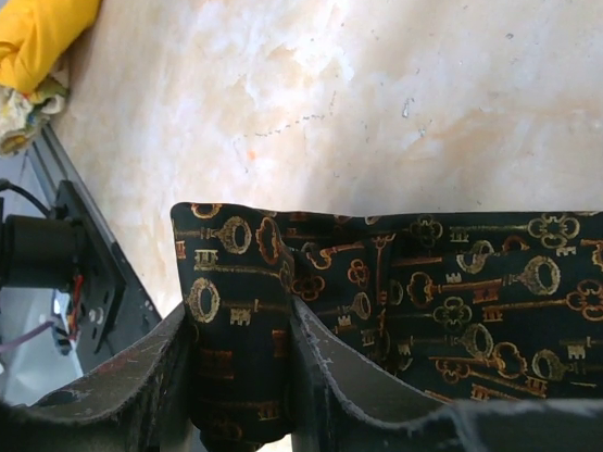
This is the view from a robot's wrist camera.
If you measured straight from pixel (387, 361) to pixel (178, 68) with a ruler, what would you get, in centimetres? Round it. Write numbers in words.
Twenty-four centimetres.
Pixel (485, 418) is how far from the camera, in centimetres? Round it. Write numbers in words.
Three centimetres.
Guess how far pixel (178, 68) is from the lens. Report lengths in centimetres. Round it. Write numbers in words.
Thirty-two centimetres.
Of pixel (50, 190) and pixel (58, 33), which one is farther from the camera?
Pixel (50, 190).
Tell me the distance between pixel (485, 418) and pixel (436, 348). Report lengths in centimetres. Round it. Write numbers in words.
Thirteen centimetres.
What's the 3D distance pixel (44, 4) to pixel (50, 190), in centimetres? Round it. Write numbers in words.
Twenty centimetres.
